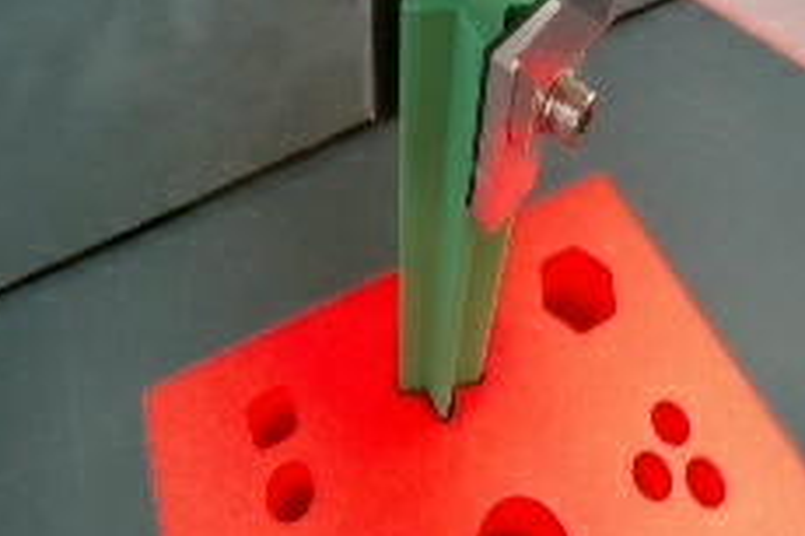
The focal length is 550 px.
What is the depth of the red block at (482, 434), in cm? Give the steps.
True size: about 25.2 cm
Edges: (148, 434), (782, 434)
Size in pixels = 782 - 148 = 634 px
Distance from the camera = focal length * true size / size in pixels = 550 * 25.2 / 634 = 21.9 cm
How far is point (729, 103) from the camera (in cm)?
38.2
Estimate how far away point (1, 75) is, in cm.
29.1
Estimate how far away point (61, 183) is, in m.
0.307
